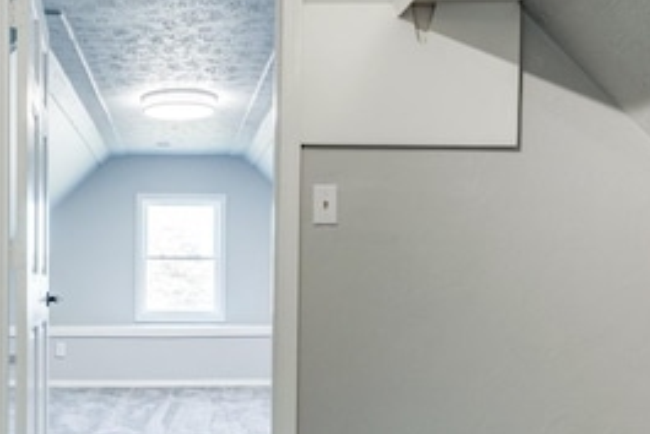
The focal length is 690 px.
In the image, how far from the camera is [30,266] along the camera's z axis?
1981 millimetres

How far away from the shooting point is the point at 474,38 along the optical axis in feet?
6.65

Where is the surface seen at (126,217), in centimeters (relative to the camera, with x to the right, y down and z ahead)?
(-171, 0, 569)

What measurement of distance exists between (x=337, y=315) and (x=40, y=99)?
123 cm

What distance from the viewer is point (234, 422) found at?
13.8 ft

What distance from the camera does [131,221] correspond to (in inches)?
225

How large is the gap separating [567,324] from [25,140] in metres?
1.60

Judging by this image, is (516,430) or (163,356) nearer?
(516,430)

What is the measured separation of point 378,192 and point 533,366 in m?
0.63

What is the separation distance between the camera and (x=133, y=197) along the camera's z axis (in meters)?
5.73

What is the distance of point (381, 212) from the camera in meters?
1.95

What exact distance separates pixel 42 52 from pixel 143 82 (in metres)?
1.45

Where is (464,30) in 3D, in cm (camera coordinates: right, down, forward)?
(34, -49, 202)

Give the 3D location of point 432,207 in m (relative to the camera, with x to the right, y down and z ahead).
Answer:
(0.27, -0.02, 1.98)

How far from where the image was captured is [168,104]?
394cm

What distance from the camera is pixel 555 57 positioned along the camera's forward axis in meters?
2.07

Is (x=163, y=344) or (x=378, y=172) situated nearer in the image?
(x=378, y=172)

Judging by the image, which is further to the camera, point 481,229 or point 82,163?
point 82,163

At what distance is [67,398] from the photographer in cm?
467

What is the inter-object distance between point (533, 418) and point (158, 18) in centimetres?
203

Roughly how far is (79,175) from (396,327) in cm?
403
